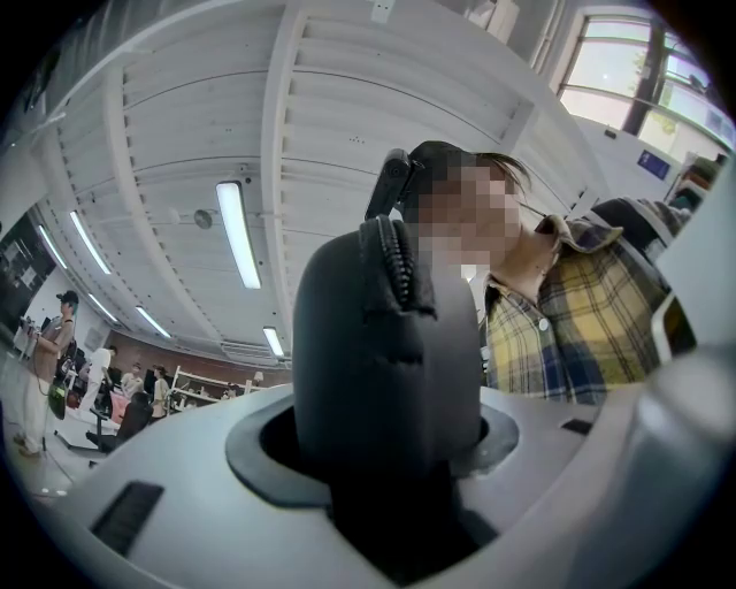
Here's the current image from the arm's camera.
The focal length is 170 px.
How far does pixel x=459, y=180 lie from the point of view of this shot?
about 7.2 inches
How far does pixel x=439, y=180 lie from the point of view of this shot?
about 7.3 inches
How far does pixel x=447, y=246 lie from the point of view of this shot?
about 8.8 inches
How far does pixel x=503, y=215 lie from the point of view of this shot?
about 7.8 inches
How far does pixel x=507, y=221 lie from the point of view of this shot?
about 8.0 inches
How far does pixel x=469, y=249 lie from the point of view of this shot?
about 8.8 inches
For the log: distance between pixel x=503, y=215 and pixel x=439, y=180?
about 4.2 inches
